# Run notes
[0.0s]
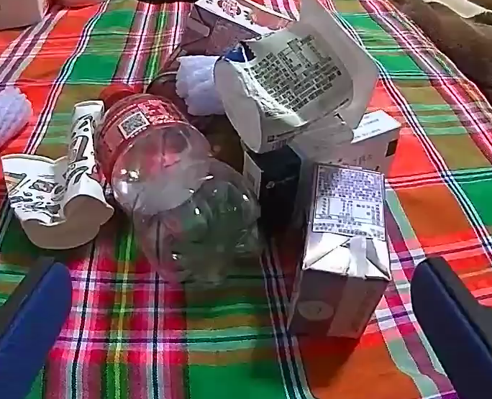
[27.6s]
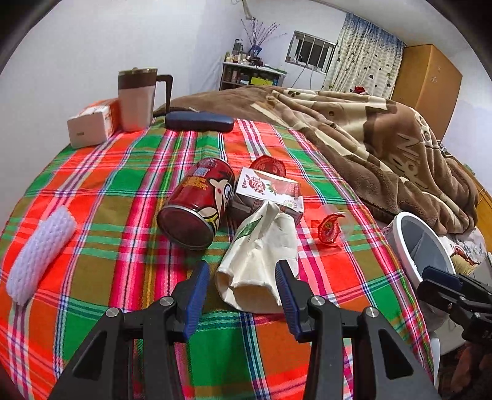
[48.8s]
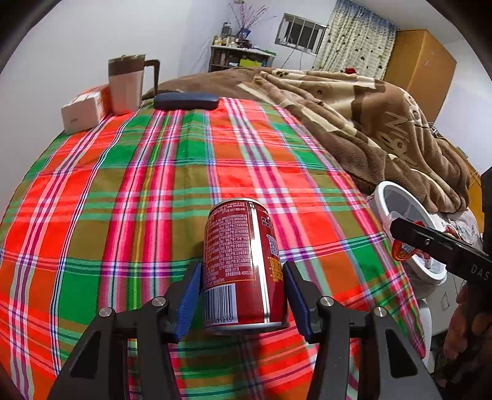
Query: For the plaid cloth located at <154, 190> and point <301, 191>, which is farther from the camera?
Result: Point <301, 191>.
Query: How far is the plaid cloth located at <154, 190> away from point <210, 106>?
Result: 27.6 cm.
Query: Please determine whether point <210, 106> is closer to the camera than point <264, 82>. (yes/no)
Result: Yes.
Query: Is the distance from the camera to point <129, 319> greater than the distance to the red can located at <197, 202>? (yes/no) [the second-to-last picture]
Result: No.
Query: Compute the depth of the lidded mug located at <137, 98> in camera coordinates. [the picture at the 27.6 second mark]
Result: 27.5 cm.
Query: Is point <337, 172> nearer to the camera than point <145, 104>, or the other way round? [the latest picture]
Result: Point <337, 172>.
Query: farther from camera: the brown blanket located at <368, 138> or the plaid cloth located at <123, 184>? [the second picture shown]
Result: The brown blanket.
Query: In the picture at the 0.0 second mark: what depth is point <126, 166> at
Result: 21.7 cm.
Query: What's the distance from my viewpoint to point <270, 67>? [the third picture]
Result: 185.5 cm.
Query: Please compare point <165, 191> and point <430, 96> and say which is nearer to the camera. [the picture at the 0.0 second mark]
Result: Point <165, 191>.
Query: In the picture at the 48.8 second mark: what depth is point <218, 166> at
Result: 23.5 cm.
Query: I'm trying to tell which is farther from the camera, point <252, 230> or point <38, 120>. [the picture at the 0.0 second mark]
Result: Point <38, 120>.
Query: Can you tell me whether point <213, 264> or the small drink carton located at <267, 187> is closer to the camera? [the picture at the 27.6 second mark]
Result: Point <213, 264>.
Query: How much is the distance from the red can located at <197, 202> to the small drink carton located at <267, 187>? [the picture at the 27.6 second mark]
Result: 8.5 cm.
